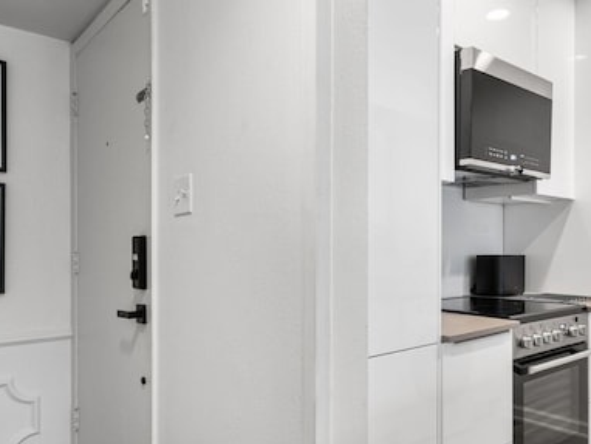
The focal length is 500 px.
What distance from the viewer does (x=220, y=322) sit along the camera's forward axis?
151 cm

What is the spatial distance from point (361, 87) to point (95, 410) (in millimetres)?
2109

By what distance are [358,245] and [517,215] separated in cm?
186

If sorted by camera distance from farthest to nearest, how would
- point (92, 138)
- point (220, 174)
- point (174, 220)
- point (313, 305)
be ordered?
point (92, 138), point (174, 220), point (220, 174), point (313, 305)

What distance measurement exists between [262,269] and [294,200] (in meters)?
0.23

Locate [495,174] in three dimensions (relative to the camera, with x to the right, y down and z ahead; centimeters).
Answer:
(85, -20, 206)

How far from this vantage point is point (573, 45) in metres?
2.50

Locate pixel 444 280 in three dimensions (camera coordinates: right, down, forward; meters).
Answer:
(0.73, 0.29, 2.37)

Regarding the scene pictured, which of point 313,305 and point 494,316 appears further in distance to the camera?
point 494,316

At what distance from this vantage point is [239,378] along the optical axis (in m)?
1.42

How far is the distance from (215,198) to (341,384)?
2.26 feet

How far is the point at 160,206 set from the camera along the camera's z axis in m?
1.93

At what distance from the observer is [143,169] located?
6.75ft

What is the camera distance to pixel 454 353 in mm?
1461

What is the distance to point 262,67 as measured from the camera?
136cm

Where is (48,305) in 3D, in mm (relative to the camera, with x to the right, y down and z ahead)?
(-1283, 448, 2802)

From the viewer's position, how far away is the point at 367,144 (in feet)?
4.05

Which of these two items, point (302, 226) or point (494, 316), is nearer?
point (302, 226)

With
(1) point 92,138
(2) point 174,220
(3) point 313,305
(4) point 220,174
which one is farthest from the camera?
(1) point 92,138

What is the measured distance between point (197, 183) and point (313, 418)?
85 cm

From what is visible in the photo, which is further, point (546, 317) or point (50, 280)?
point (50, 280)

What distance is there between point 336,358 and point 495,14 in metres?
1.67

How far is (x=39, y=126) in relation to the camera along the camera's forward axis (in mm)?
2821
